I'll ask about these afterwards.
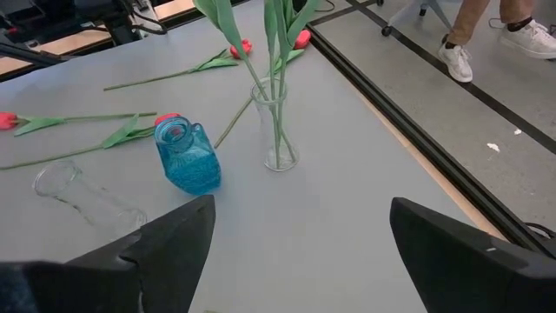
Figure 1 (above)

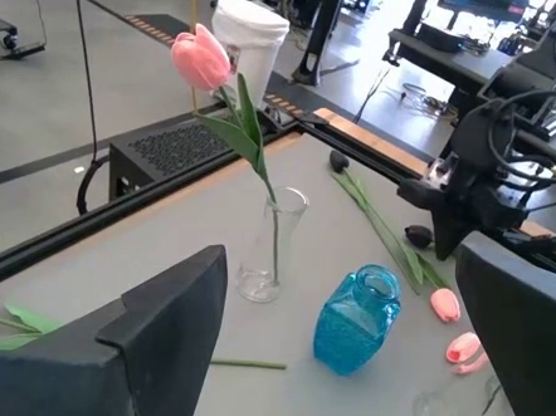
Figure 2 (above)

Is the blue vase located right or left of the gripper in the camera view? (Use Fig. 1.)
Left
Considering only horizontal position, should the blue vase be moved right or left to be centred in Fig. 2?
Left
